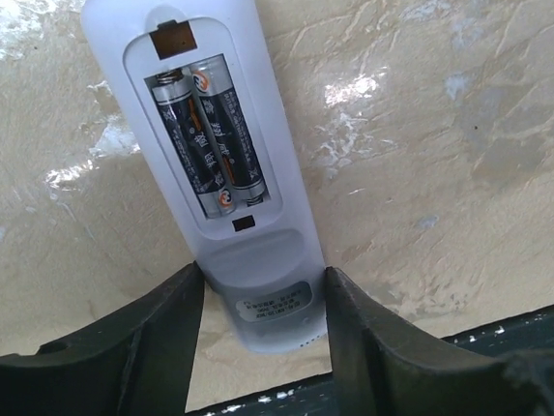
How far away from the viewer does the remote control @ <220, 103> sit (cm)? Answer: 10.2cm
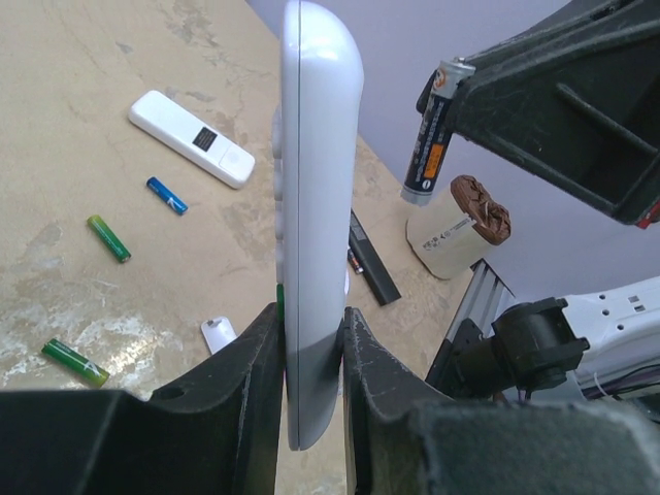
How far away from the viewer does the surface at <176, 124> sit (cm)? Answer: 41.8cm
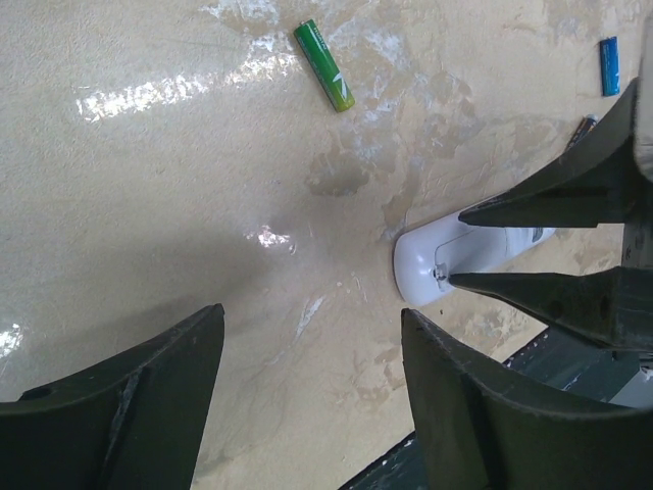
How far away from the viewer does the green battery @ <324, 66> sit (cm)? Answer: 18.6cm
